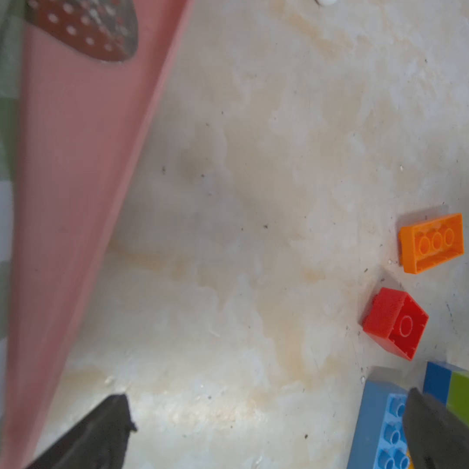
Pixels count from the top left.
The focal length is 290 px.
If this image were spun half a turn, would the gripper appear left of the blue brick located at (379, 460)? No.
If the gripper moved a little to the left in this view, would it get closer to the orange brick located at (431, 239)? No.
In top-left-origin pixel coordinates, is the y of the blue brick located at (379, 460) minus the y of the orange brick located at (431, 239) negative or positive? Positive.
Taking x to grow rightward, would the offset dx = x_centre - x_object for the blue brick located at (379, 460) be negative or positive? Negative.
